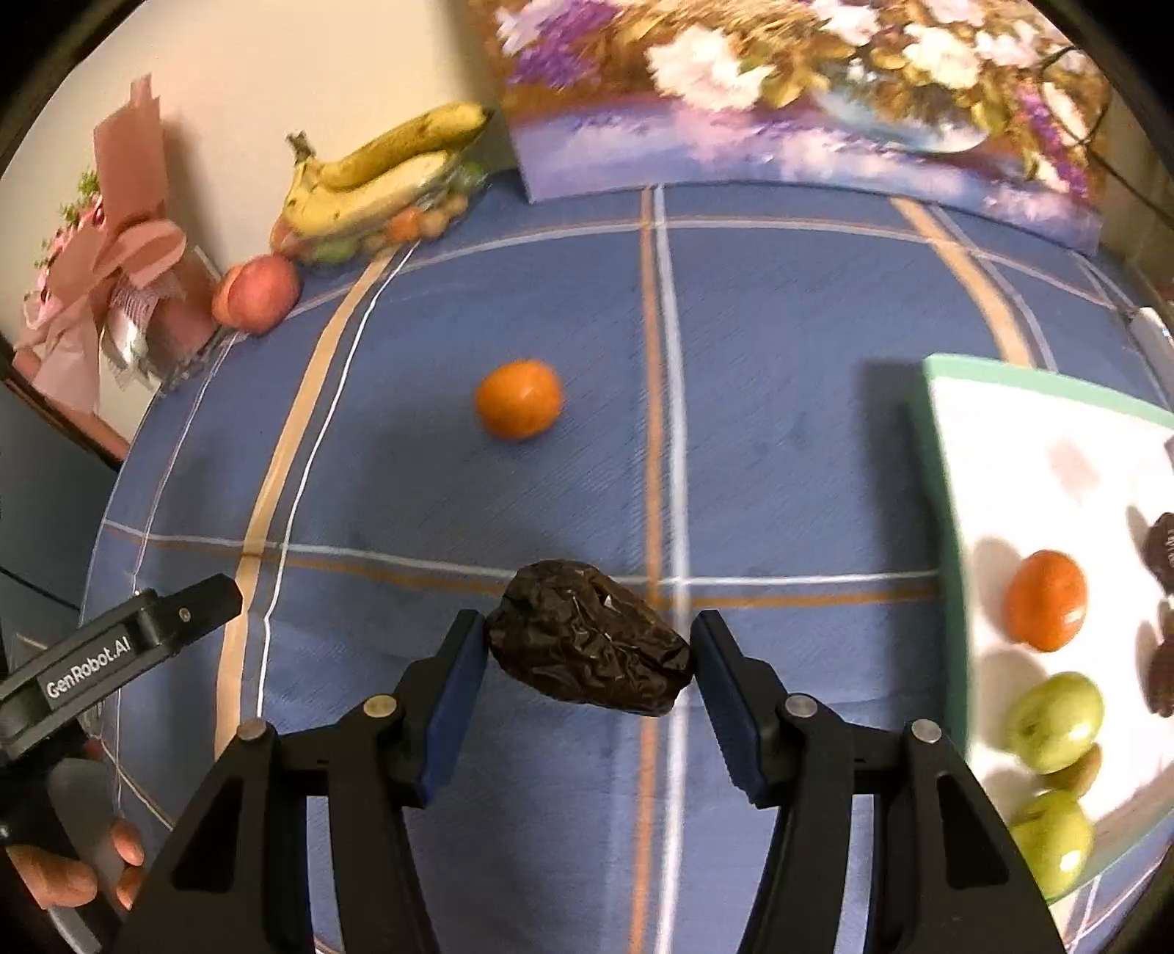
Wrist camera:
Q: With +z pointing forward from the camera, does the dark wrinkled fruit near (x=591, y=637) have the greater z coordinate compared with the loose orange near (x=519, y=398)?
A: no
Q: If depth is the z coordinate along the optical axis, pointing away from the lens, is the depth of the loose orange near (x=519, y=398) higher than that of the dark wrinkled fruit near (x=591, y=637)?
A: yes
